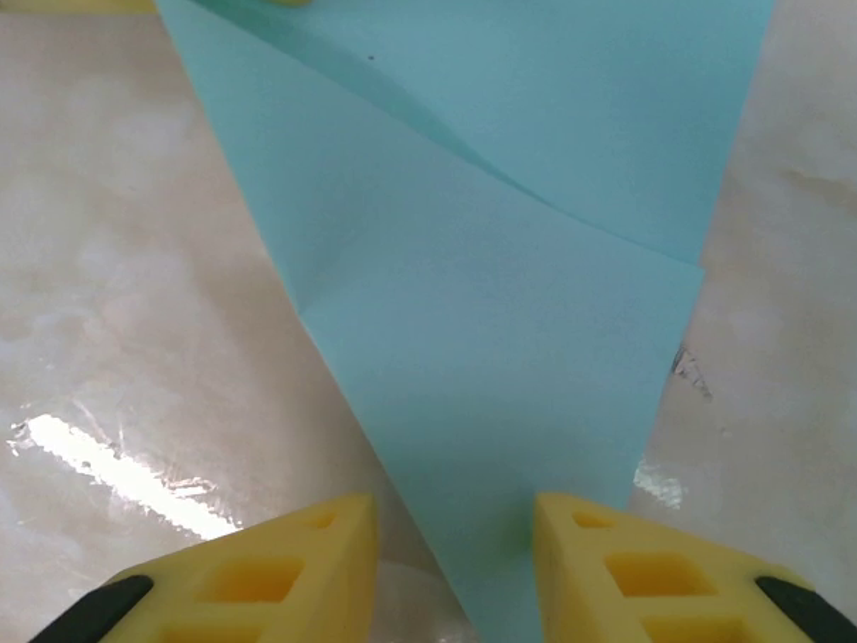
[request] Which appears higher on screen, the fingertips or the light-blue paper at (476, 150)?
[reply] the light-blue paper at (476, 150)
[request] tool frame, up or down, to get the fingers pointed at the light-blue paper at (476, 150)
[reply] up
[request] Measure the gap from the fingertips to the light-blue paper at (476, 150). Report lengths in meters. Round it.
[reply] 0.07
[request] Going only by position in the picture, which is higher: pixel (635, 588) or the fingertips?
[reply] the fingertips
